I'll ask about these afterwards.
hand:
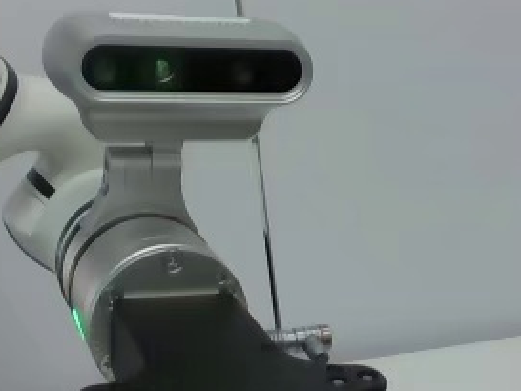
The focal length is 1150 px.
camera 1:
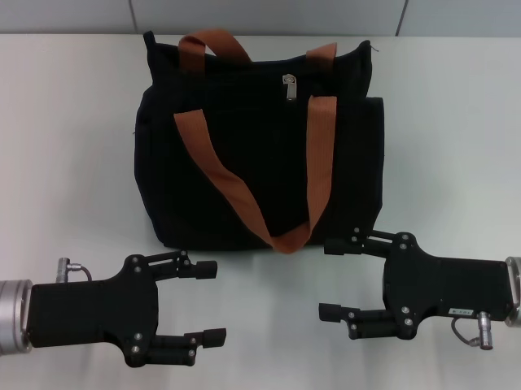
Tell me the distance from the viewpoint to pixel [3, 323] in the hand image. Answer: around 84.4 cm
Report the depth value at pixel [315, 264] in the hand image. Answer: around 86.5 cm
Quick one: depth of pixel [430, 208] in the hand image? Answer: around 87.2 cm
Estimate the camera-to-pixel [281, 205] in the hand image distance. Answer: around 85.8 cm
